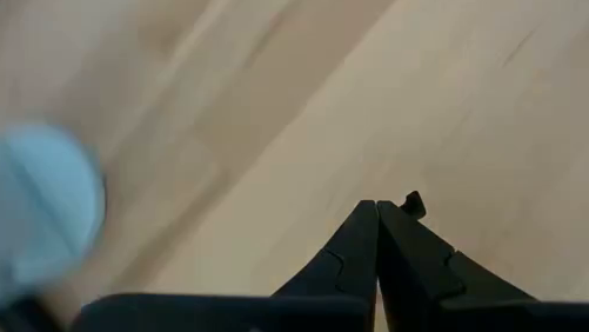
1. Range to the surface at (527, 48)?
The camera is 8.1 inches from the surface at (527, 48).
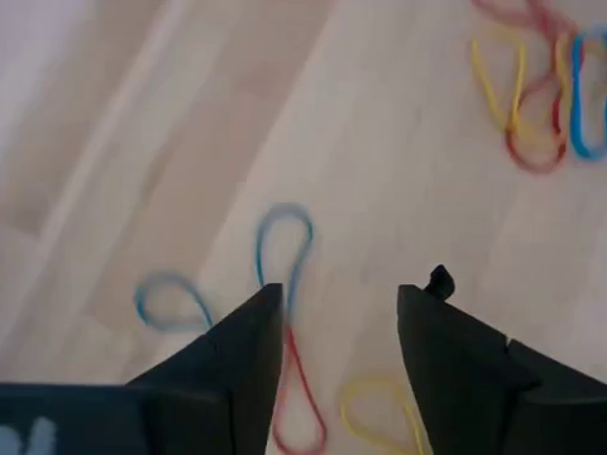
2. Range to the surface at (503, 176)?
The camera is 9.2 inches from the surface at (503, 176).
